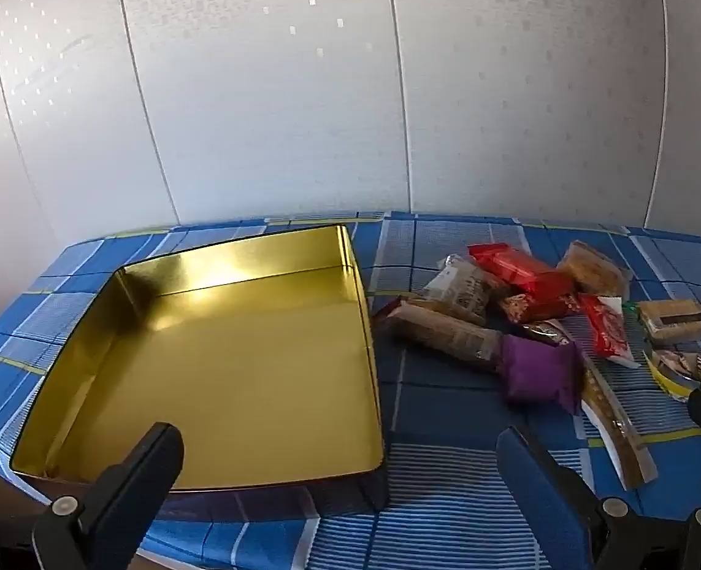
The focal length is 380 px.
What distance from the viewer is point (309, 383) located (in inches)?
11.03

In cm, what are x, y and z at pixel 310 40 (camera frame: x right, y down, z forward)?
(-4.9, -31.8, 41.0)

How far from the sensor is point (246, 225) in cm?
53.2

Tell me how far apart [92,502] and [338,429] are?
0.646ft

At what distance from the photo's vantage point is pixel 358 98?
450 millimetres

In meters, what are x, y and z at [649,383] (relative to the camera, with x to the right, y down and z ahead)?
(0.243, 0.074, 0.225)

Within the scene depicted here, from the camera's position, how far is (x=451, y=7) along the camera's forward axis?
35.9cm

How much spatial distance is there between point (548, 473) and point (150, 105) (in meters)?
0.633

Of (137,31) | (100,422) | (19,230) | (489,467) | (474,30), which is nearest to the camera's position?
(489,467)

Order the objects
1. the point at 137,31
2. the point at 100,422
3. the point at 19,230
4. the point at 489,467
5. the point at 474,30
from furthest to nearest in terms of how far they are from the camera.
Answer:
the point at 19,230 → the point at 137,31 → the point at 474,30 → the point at 100,422 → the point at 489,467

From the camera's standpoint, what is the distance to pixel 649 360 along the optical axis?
0.238 m

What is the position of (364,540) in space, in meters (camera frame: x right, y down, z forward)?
(0.009, 0.141, 0.174)

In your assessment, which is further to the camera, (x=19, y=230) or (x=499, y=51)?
(x=19, y=230)

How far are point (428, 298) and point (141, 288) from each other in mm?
322

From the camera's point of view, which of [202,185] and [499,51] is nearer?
[499,51]

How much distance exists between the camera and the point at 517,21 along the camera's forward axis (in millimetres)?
350

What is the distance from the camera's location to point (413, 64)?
0.413 m

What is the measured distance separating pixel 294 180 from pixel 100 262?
1.148 ft

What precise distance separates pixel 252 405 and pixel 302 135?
1.224ft

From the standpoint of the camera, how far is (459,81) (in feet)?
1.363

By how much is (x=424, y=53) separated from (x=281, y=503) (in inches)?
19.08

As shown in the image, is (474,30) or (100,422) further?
(474,30)

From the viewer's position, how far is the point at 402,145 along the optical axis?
48.0 centimetres
